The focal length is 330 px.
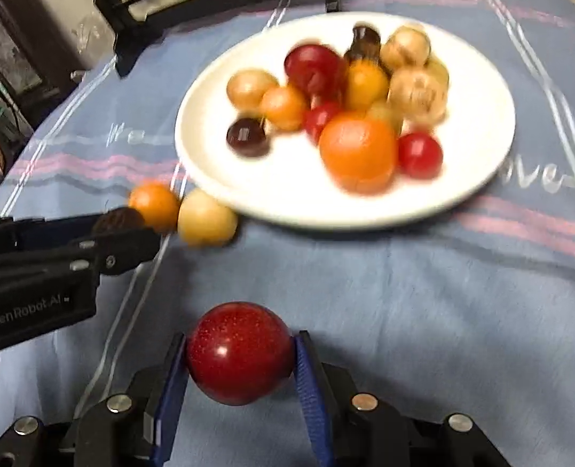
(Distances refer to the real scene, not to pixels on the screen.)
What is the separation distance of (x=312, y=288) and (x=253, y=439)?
8.7 centimetres

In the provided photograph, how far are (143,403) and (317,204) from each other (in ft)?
0.498

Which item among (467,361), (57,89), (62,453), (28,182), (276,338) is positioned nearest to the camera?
(62,453)

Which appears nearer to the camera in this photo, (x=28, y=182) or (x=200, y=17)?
(x=28, y=182)

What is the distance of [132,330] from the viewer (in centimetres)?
19.1

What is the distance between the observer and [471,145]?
189 millimetres

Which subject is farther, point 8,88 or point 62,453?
point 8,88

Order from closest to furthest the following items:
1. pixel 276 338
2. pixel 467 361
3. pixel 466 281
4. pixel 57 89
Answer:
pixel 276 338 < pixel 467 361 < pixel 466 281 < pixel 57 89

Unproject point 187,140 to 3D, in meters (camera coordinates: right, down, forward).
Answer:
(-0.072, -0.069, 0.226)

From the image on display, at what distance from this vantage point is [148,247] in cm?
15.3

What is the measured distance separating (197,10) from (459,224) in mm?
473

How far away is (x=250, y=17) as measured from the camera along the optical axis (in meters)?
0.412

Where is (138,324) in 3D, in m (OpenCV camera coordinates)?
(-0.097, 0.059, 0.193)

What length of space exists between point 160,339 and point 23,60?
1.692 meters

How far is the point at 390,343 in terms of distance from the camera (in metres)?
0.151

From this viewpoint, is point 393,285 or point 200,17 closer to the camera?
point 393,285

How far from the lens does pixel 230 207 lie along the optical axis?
0.197m

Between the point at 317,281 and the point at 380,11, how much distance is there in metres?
0.352

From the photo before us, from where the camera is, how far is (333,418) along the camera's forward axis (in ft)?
0.238

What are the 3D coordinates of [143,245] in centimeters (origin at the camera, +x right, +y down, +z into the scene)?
(-7.0, 0.5, 15.0)

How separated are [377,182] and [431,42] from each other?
17.7cm

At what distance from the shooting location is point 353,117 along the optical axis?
0.565 ft

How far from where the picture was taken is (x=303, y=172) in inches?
8.48
